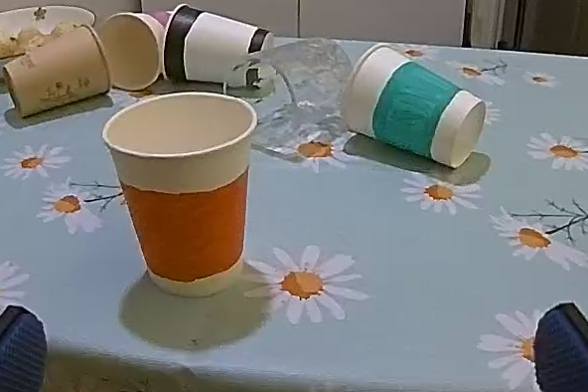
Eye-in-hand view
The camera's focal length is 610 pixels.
Which side should I shove the teal-sleeved cup seen at (394, 101) from, right or left, so it slides out of the frame across the closer side edge?
A: right
B: left
B: left
If the brown paper cup seen at (64, 71) were mistakenly moved to exactly where the orange-sleeved paper cup seen at (185, 124) is, would it shift to the right or left?
A: left
B: right
B: right
Which direction would be a mistaken instruction for sliding from the brown paper cup seen at (64, 71) over to the teal-sleeved cup seen at (394, 101) in this image, right or left?
A: right
B: left
B: left
Adding atmospheric haze in post, where far objects fade toward gray, which of the orange-sleeved paper cup seen at (185, 124) or the brown paper cup seen at (64, 71) would keep more of its original color?
A: the brown paper cup
B: the orange-sleeved paper cup
B: the orange-sleeved paper cup
Dragging both straight at the camera, does the brown paper cup seen at (64, 71) reach it after the orange-sleeved paper cup seen at (185, 124)?
A: no
B: yes
B: yes
